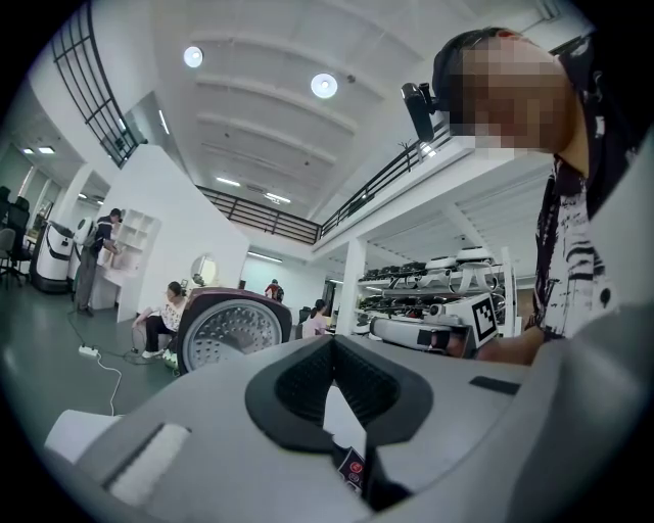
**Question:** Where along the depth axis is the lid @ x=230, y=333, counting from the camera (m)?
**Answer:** 0.283 metres

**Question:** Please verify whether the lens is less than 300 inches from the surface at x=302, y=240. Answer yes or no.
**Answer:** yes

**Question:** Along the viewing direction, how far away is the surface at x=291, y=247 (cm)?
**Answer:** 469.4 centimetres

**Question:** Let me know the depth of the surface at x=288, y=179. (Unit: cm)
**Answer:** 645.4 centimetres

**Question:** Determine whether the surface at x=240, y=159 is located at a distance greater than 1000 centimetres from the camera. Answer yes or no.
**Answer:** no

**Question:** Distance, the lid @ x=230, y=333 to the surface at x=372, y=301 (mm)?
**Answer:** 2199 millimetres

